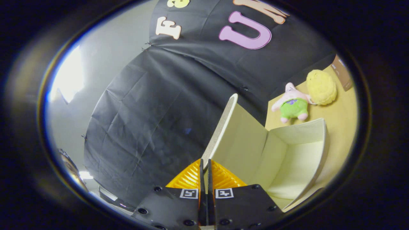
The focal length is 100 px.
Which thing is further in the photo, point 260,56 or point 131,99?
point 131,99

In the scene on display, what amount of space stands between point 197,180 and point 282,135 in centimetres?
32.5

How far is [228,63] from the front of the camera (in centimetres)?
67.3

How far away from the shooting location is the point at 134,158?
1.898ft

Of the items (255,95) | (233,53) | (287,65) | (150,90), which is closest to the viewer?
(287,65)

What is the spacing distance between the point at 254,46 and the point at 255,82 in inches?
12.59

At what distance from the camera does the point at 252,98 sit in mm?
813

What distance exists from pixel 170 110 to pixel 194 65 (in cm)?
46.5

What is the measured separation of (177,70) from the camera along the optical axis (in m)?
0.757

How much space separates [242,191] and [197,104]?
0.715 metres

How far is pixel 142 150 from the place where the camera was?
607mm

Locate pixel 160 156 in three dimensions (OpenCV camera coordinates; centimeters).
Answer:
(-32.2, 29.7, 62.9)

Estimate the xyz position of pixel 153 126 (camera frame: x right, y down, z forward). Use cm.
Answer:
(-37.1, 5.7, 65.4)

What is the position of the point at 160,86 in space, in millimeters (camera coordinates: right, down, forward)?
(-355, -286, 711)

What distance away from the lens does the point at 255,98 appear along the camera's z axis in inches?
31.93

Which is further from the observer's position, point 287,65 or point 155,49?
point 155,49

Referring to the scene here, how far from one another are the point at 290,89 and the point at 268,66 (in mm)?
271

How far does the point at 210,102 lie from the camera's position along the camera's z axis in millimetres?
768

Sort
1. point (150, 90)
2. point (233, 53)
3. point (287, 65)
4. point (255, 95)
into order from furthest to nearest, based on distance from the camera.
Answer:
1. point (255, 95)
2. point (150, 90)
3. point (233, 53)
4. point (287, 65)

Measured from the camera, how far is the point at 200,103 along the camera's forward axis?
0.751 m

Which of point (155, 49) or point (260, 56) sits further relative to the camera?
point (155, 49)

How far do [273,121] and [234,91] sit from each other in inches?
16.26

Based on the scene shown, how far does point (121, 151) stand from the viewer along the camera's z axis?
559mm
